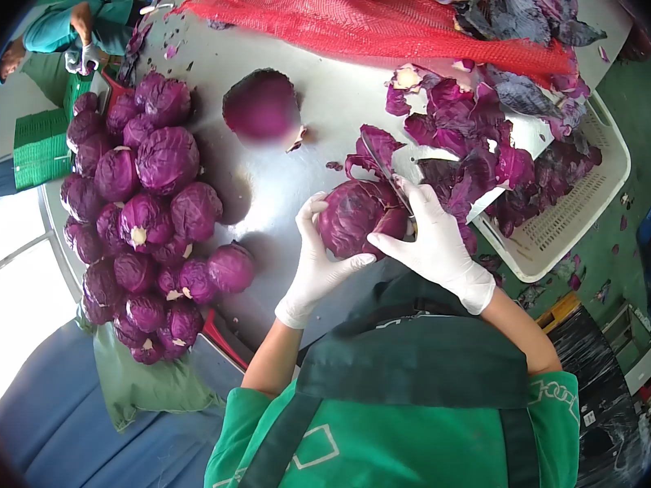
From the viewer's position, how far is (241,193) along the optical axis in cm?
47.3

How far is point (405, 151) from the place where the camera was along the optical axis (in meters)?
0.345

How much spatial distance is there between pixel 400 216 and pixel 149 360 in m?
0.753

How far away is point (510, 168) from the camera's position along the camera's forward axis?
27.5cm

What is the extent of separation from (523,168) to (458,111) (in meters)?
0.133

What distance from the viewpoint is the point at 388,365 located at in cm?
20.5

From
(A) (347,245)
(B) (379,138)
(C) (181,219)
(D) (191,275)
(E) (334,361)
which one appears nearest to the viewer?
(E) (334,361)

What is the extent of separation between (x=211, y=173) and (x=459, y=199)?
472 mm

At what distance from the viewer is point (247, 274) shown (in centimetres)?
46.3

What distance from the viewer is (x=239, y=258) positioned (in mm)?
449

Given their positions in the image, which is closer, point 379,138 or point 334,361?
point 334,361

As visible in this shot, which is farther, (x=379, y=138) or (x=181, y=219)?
(x=181, y=219)

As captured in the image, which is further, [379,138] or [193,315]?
[193,315]

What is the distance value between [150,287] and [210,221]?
0.838ft

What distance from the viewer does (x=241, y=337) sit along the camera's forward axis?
58.4 centimetres

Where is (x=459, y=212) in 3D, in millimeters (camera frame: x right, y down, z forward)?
(206, -48, 344)

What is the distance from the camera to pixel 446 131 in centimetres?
29.8

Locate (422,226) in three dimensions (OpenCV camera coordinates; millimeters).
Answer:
(108, -20, 264)

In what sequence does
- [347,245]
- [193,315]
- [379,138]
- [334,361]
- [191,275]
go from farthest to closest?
[193,315] → [191,275] → [379,138] → [347,245] → [334,361]

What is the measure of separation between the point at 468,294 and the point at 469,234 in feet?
0.461

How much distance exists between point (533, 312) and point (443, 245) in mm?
1203

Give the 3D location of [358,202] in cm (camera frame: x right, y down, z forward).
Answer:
(3.9, -5.0, 29.3)

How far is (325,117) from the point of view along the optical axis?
1.192 feet
